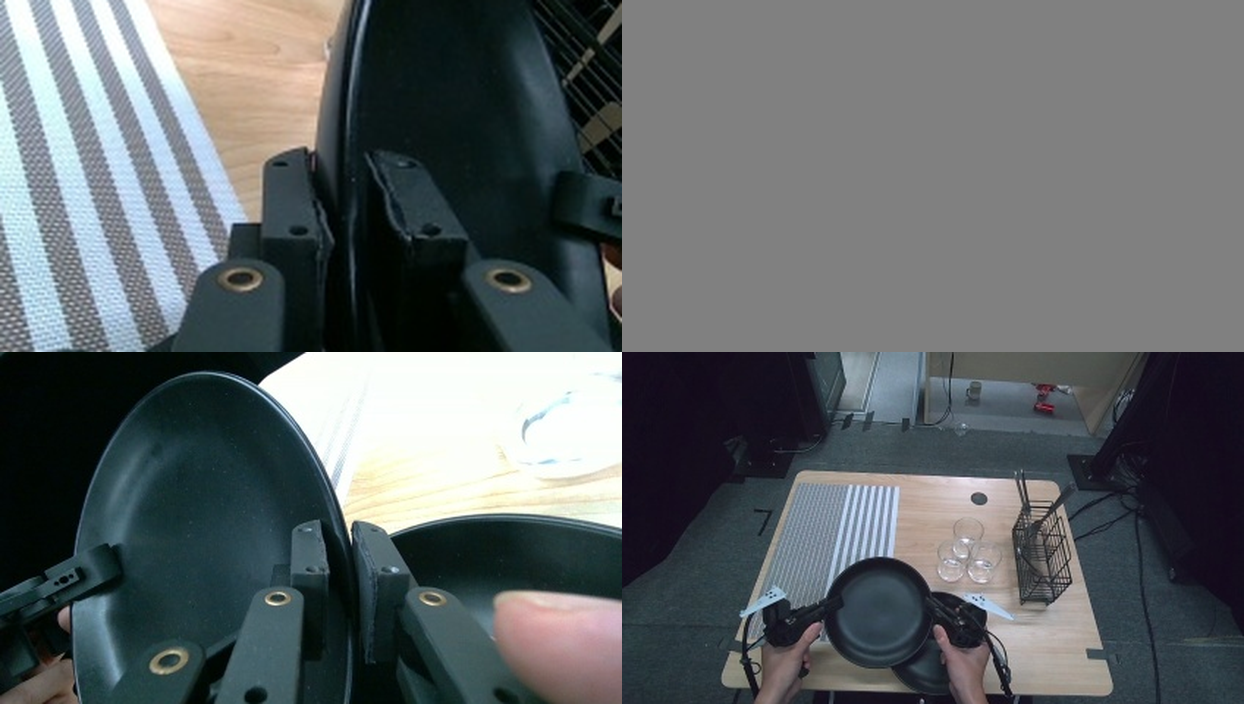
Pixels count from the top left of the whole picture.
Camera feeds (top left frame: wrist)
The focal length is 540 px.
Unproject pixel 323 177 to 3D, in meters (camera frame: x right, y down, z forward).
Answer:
(0.002, 0.000, 0.095)

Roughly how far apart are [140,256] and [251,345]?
0.503 feet

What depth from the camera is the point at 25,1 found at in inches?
9.82

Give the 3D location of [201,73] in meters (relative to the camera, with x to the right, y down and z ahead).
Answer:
(-0.062, -0.058, 0.303)

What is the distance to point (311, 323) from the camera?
0.257 ft

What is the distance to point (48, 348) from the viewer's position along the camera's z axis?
0.525ft

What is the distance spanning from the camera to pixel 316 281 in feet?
0.257

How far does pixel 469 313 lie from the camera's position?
2.75 inches

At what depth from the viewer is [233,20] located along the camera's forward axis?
0.367 m

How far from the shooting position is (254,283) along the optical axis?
0.071 metres

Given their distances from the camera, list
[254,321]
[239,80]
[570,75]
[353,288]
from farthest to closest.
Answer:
[570,75]
[239,80]
[353,288]
[254,321]

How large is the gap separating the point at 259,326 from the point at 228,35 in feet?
1.023

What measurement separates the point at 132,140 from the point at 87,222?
5.2cm

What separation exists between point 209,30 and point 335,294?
0.935 feet

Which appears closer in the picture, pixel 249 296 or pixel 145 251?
pixel 249 296

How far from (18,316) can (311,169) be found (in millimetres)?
115

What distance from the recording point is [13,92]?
0.211m

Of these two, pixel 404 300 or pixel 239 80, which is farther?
pixel 239 80

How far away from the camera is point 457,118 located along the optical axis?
0.715 ft

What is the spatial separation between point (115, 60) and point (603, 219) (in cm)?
23.4

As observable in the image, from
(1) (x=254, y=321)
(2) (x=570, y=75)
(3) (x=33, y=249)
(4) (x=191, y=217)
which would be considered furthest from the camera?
(2) (x=570, y=75)

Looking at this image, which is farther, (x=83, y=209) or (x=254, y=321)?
(x=83, y=209)

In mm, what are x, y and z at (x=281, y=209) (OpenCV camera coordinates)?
(-5, 5, 85)
